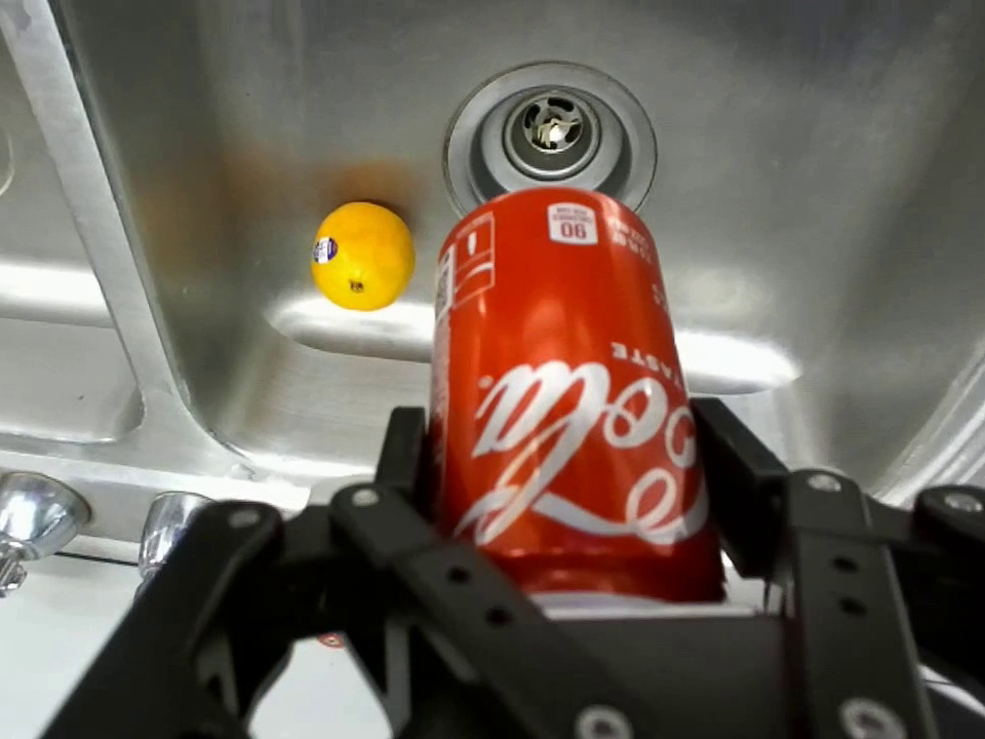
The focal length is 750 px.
> Please tell me whether the red Coca-Cola can or the fruit is farther from the camera.
the fruit
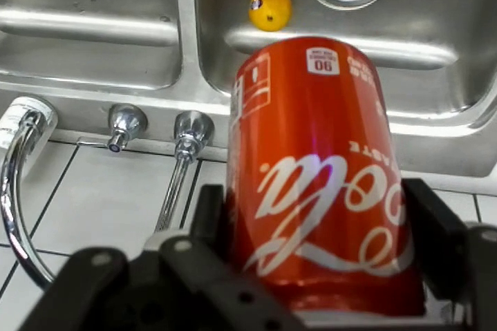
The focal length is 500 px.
> Please tell me whether the fruit at pixel x=269, y=5 or the red can is farther from the camera.
the fruit
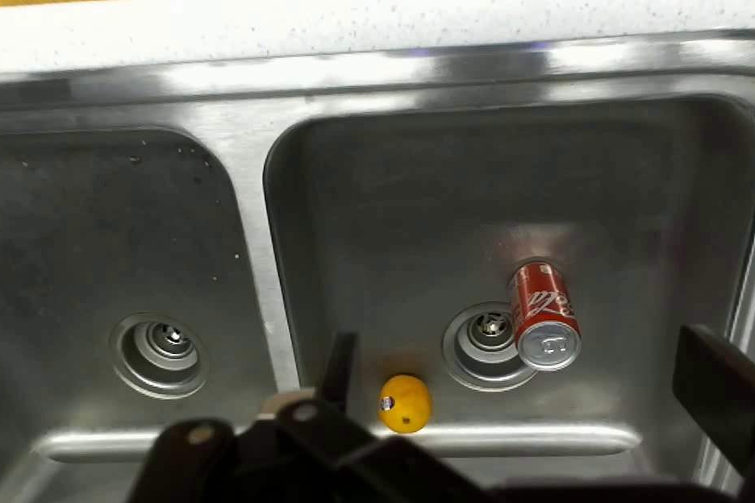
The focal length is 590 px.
> Please tell me whether the drain at pixel x=156, y=349 or the small cylindrical can at pixel x=548, y=333 is farther from the camera.
the drain
